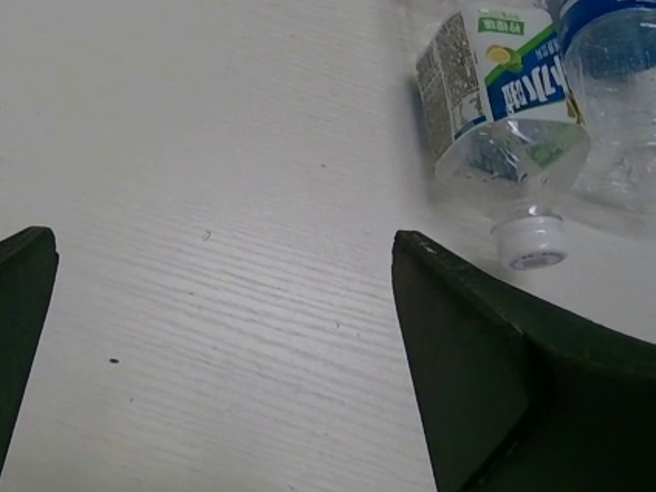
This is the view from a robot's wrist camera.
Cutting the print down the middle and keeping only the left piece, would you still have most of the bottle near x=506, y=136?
no
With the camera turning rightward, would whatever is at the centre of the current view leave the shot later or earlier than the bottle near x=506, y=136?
earlier
